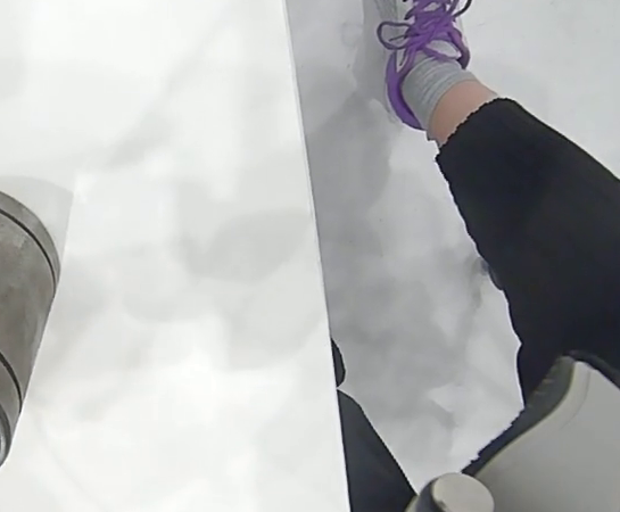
**Tell me the distance between the spot at pixel column 267, row 122 and the spot at pixel column 327, row 183. In cm, please.**
~69.8 centimetres.

**Tell me the distance between the spot at pixel column 265, row 155 and the spot at pixel column 190, row 308. In cm, please.**
~5.8 centimetres.

**Tell me the distance between the spot at pixel column 583, row 93 and the spot at pixel column 379, row 11. In cm, please.**
~33.8 centimetres.

**Checking: how far is the spot at pixel column 478, row 5 from my camera right now (cm)?**
~80.0 centimetres.

**The spot at pixel column 583, row 93 closer than 50 centimetres to the lens?**
No.

**Along the viewing direction, how far away is the spot at pixel column 265, row 155 (cm)?**
~16.3 centimetres.

